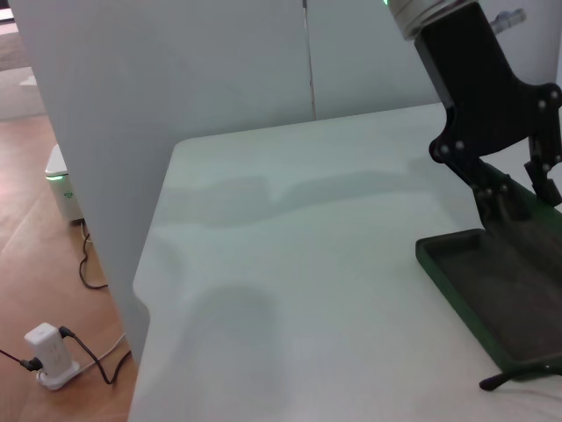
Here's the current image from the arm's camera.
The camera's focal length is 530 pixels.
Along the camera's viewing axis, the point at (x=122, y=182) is 876mm out.
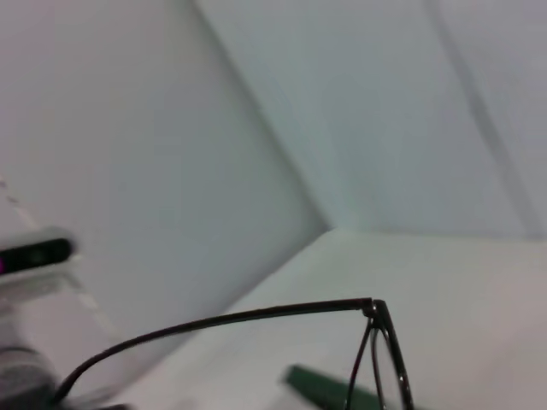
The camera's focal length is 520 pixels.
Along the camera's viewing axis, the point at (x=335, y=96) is 673mm out.
